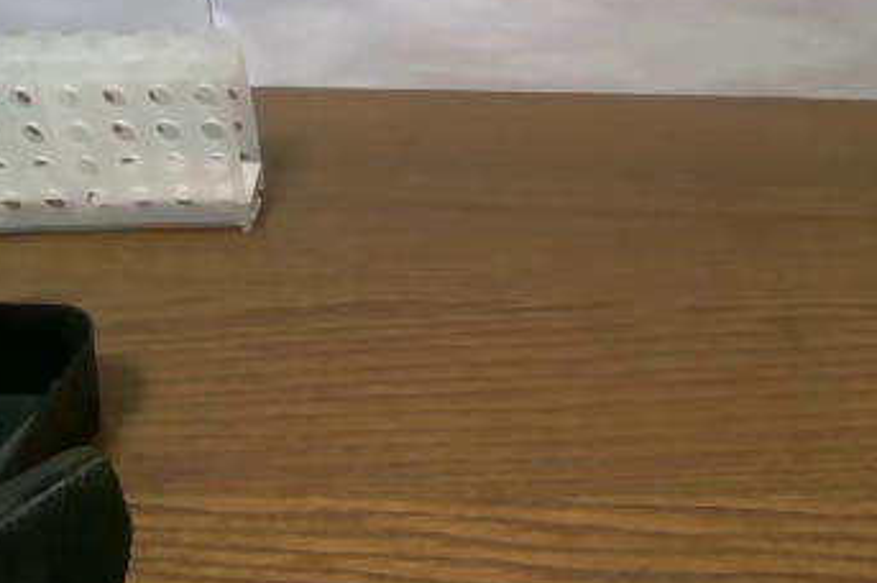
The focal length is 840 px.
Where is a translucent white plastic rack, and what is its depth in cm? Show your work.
Location: (39, 131)
Endpoints: (50, 35), (56, 229)
Apparent size = sqrt((56 - 50)**2 + (229 - 35)**2) = 194 px
Physical size ~ 10.2 cm
Depth = focal length * physical size / apparent size = 840 * 10.2 / 194 = 44.2 cm
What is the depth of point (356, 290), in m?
0.414
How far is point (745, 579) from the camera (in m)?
0.283
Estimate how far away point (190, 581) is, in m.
0.275
